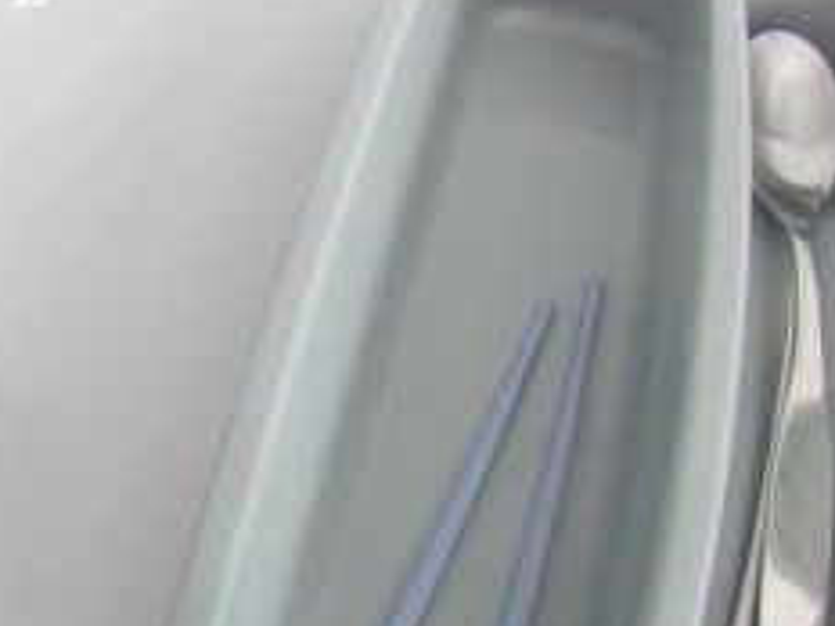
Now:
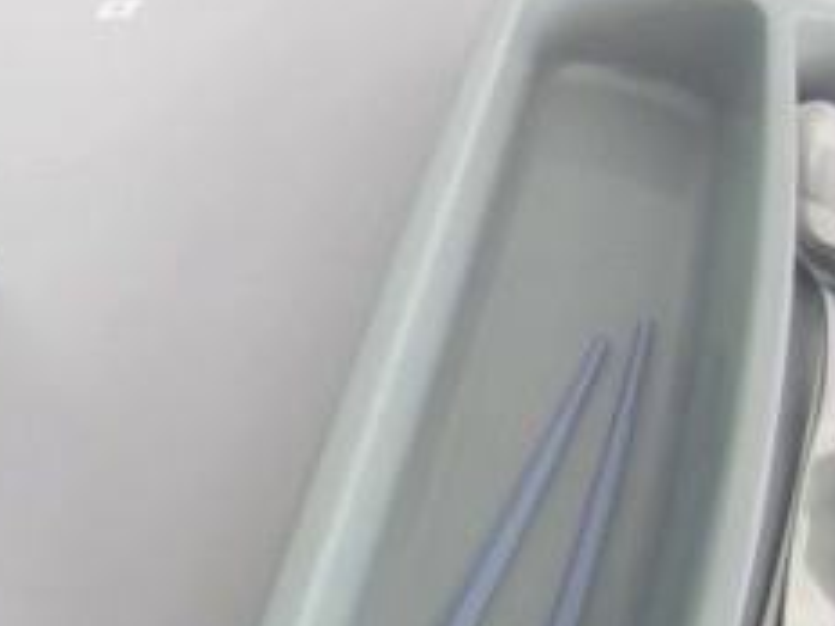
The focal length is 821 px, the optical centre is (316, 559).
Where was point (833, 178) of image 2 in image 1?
[796, 112]
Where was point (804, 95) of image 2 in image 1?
[757, 26]
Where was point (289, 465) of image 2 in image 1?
[208, 463]
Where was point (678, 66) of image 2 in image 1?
[618, 1]
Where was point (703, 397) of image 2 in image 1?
[657, 361]
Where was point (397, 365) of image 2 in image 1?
[300, 351]
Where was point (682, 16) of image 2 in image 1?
out of view
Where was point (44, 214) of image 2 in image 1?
out of view
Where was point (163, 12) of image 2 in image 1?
out of view
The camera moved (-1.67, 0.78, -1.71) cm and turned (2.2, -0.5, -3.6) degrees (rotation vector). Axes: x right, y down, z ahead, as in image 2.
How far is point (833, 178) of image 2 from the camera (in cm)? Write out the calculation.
In image 1: (796, 112)
Lens distortion: too large to triangulate
Depth by eye ≈ 20.3 cm
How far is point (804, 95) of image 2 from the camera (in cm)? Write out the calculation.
In image 1: (757, 26)
Lens distortion: too large to triangulate
Depth by eye ≈ 20.8 cm
